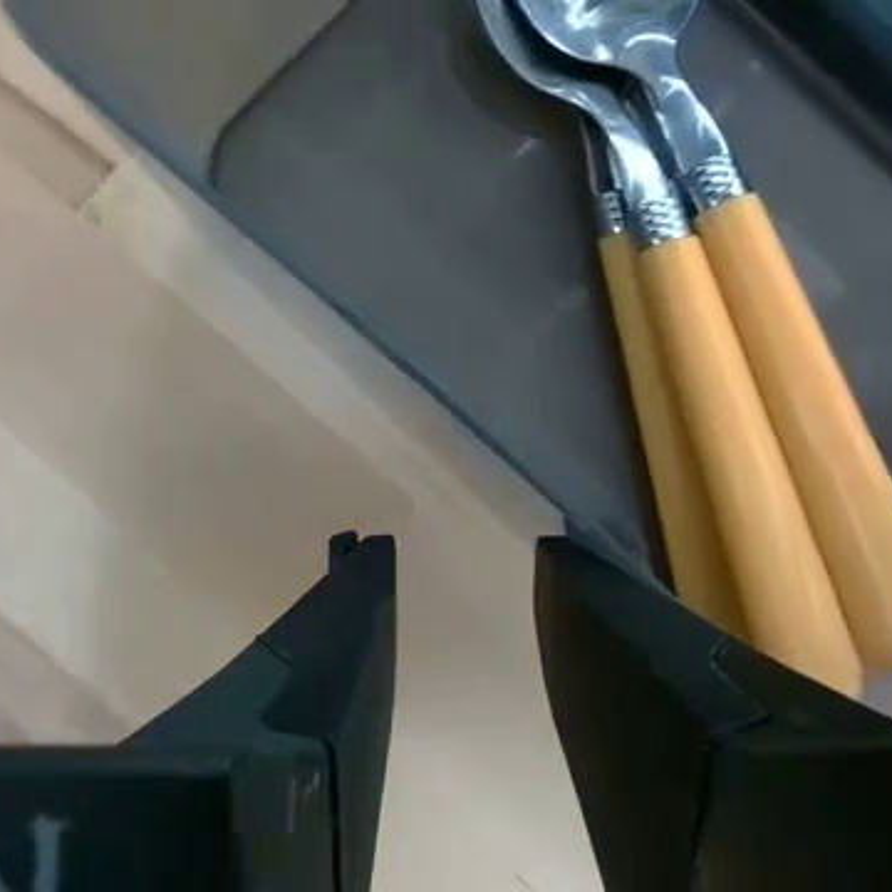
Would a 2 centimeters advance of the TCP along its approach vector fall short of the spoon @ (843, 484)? Yep.
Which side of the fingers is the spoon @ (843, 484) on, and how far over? Right 7.0 centimeters.
